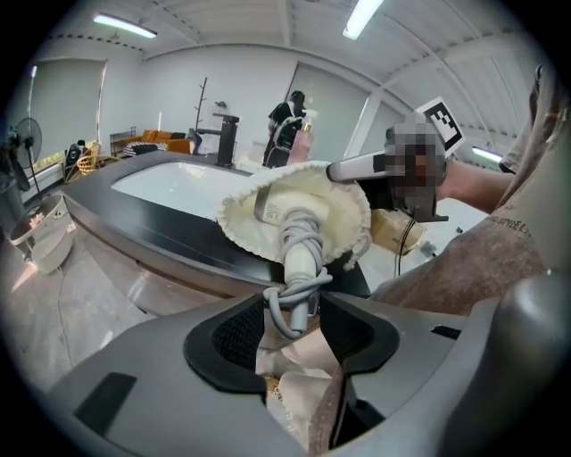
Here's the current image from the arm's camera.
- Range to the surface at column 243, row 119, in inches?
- 86.7 inches
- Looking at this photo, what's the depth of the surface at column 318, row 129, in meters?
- 2.515 meters
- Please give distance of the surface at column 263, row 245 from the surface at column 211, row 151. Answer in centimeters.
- 320.3 centimeters
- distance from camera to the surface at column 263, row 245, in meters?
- 0.180 meters
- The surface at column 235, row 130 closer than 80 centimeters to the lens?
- Yes
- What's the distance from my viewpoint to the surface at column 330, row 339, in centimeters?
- 7.4 centimeters
